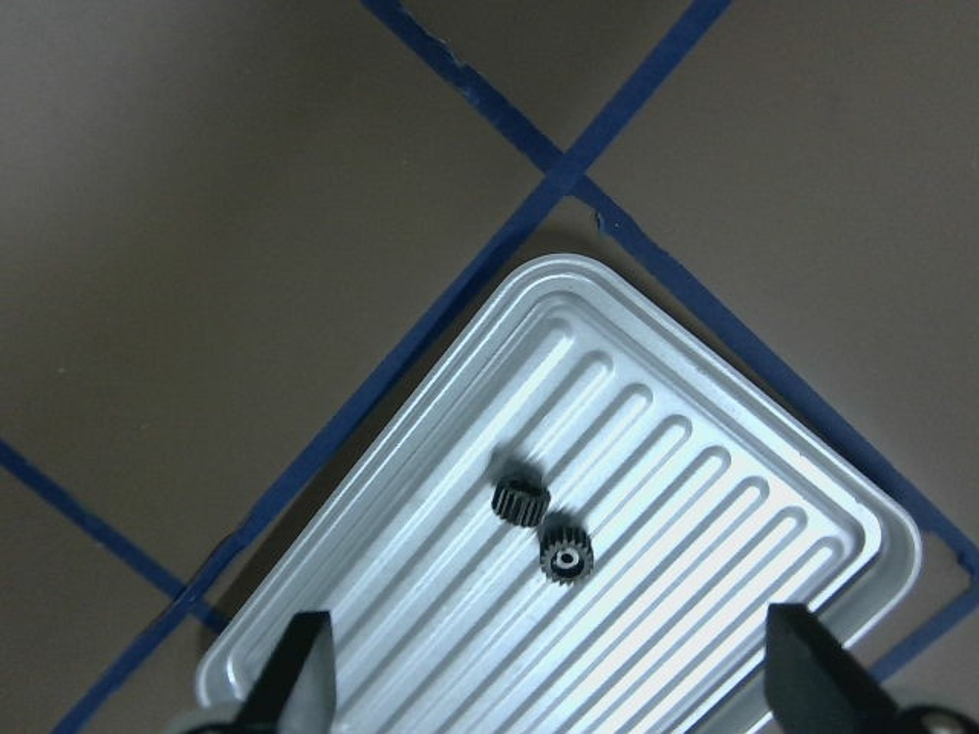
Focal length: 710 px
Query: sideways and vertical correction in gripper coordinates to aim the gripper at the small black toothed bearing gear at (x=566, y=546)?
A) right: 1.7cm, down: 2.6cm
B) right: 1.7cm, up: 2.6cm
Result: A
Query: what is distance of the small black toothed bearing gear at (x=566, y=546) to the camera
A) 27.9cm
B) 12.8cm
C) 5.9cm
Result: A
